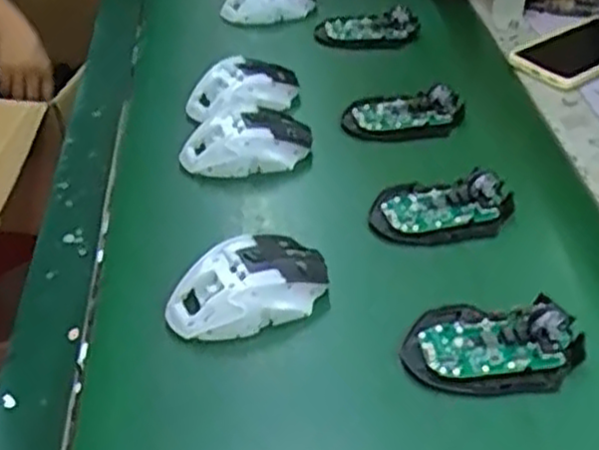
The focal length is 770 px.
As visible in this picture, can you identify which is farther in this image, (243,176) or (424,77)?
(424,77)

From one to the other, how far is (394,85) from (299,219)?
24.0 cm

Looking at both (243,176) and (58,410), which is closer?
(58,410)

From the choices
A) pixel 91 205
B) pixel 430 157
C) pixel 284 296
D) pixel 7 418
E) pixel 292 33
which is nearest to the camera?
pixel 7 418

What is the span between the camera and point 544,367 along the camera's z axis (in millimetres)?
506

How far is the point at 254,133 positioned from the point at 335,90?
0.513 ft

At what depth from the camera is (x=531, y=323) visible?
512 millimetres

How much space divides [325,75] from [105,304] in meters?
0.37

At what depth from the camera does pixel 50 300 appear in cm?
56.6

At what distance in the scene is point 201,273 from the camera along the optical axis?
540 millimetres

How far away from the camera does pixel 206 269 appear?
540 millimetres

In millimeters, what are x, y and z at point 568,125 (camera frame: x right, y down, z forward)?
(256, -95, 742)

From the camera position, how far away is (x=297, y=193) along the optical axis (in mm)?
667

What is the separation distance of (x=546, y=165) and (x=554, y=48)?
0.21m

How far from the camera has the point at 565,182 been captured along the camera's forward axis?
2.237ft

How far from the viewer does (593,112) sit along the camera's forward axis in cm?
75.4

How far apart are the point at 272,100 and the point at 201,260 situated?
259 mm

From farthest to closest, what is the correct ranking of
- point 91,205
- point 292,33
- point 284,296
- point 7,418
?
point 292,33 > point 91,205 > point 284,296 > point 7,418

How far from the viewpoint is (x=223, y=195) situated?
65.9 centimetres

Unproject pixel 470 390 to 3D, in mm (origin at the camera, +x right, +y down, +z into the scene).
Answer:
(108, 104, 494)

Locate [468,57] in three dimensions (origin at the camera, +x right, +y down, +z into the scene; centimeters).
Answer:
(18.5, -18.3, 84.6)

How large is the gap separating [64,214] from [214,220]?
4.77 inches
